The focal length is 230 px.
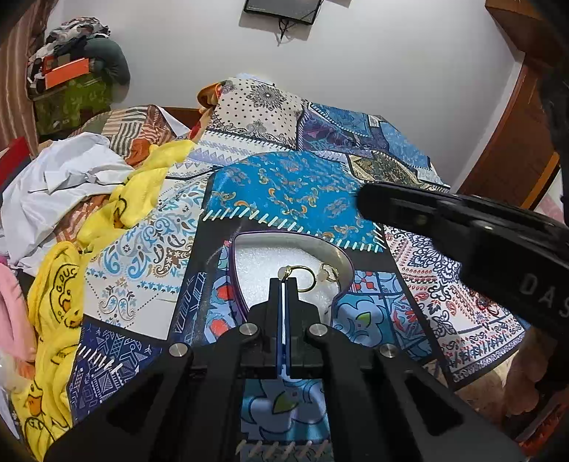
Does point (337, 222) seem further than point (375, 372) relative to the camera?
Yes

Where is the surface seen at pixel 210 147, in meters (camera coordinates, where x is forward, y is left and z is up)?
(0.446, 0.160, 0.180)

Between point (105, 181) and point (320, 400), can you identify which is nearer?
point (320, 400)

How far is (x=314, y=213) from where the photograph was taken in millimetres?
268

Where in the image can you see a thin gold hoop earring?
(303, 279)

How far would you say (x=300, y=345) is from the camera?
75 millimetres

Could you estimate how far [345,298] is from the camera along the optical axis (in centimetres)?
19.7

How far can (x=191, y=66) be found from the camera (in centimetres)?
102.3

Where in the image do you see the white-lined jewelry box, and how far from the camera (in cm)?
(254, 256), 17.4 cm

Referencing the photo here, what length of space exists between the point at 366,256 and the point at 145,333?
0.778 feet

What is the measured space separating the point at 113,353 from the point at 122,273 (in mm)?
80

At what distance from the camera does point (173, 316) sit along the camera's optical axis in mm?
161

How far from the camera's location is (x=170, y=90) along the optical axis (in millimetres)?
1111

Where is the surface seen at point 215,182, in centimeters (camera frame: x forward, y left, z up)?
(23.6, 7.6, 5.4)

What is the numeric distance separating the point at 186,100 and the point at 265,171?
1349 mm

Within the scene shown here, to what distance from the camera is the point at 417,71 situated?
1067 millimetres

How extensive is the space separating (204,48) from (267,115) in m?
1.017

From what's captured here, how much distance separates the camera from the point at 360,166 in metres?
0.445

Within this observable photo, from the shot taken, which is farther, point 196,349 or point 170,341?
point 170,341
